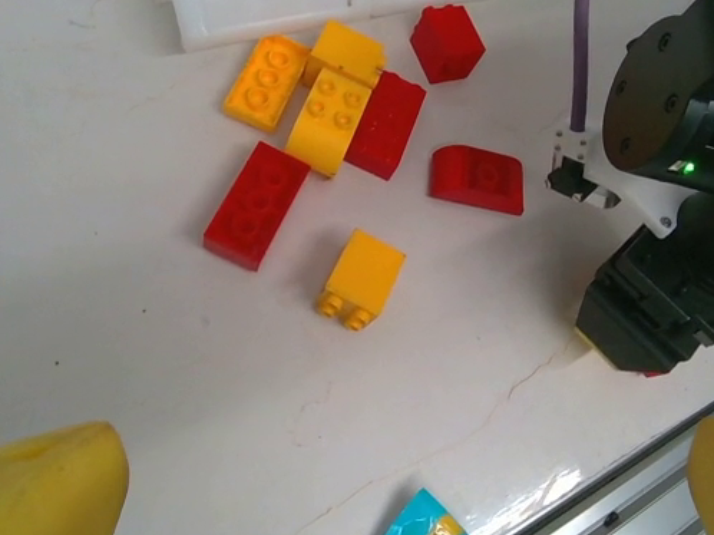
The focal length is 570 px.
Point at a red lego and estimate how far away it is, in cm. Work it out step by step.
Position in the image: (241, 233)
Endpoints: (227, 258), (282, 153)
Size in pixels = √((282 − 227)² + (258 − 153)²) = 119 px
Physical size ≈ 6.5 cm
Depth = focal length × physical size / size in pixels = 570 × 6.5 / 119 = 31.1 cm
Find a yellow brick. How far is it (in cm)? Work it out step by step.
Position in the image: (263, 89)
Endpoints: (244, 69), (291, 93)
Size in pixels = √((291 − 244)² + (93 − 69)²) = 53 px
Physical size ≈ 3.1 cm
Depth = focal length × physical size / size in pixels = 570 × 3.1 / 53 = 33.3 cm
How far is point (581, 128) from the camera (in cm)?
31.0
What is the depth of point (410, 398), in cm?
31.0
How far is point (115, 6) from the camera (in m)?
0.33
